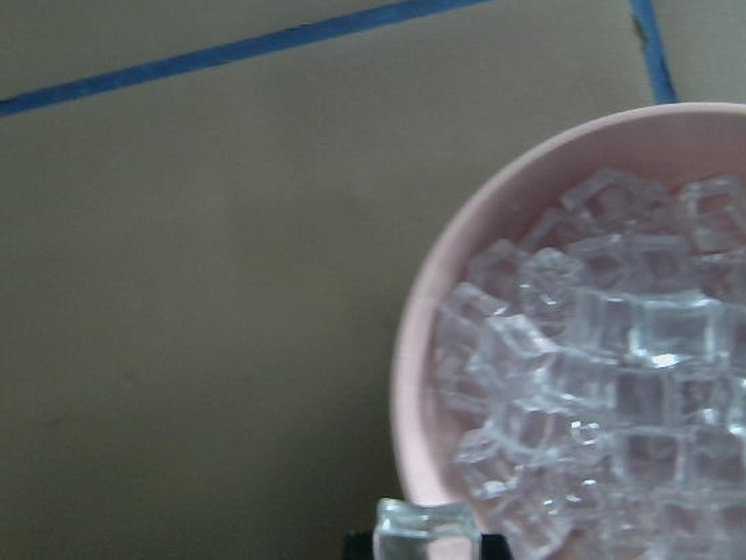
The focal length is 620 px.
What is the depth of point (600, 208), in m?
0.266
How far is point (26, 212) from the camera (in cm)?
36.2
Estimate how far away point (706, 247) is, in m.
0.255
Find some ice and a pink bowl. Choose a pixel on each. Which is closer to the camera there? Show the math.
Ice: at (412, 532), depth ≈ 13.8 cm
Pink bowl: at (672, 145), depth ≈ 24.4 cm
Depths: 13.8 < 24.4
Answer: ice
